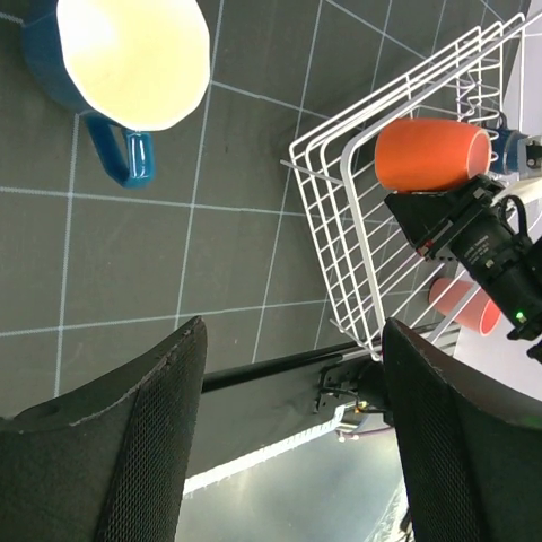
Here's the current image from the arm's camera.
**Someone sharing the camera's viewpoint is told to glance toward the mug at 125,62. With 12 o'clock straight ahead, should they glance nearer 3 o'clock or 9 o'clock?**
9 o'clock

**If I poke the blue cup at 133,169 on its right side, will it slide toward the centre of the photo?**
no

